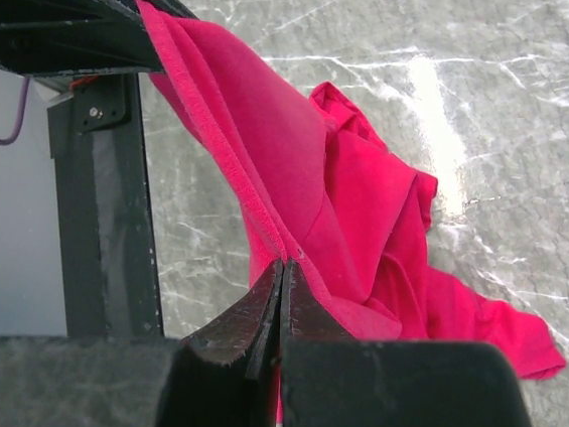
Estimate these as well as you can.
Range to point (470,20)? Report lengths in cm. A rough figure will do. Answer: 34 centimetres.
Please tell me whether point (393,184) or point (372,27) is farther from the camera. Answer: Point (372,27).
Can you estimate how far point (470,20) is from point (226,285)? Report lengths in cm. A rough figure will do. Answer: 33 centimetres.
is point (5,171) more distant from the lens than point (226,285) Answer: Yes.
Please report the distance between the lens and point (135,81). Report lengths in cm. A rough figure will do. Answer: 45 centimetres.
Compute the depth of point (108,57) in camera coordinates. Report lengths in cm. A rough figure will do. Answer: 15 centimetres.
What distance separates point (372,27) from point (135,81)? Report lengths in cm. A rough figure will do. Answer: 26 centimetres.
